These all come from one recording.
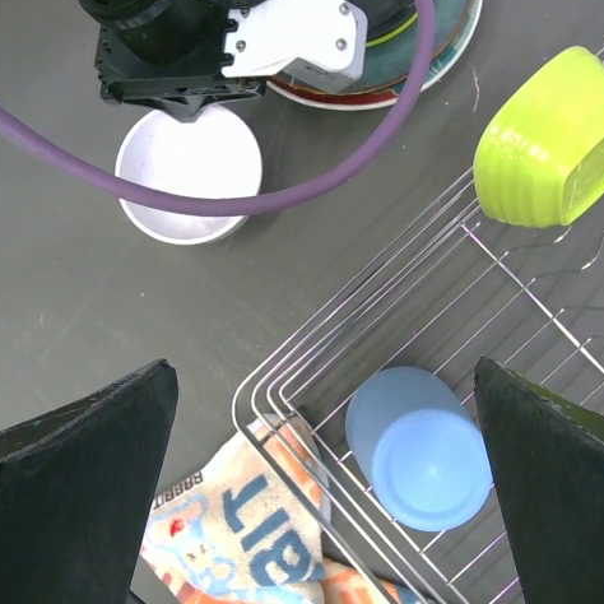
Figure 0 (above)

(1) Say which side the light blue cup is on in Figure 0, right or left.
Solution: right
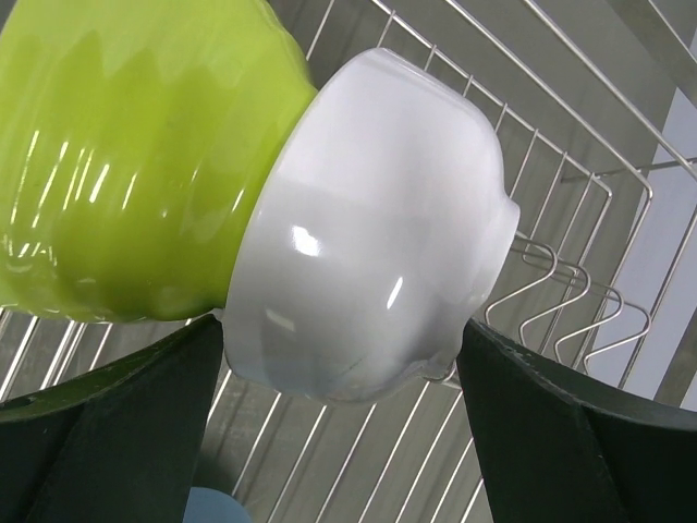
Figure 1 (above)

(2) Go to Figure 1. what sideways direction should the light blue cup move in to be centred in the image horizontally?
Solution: right
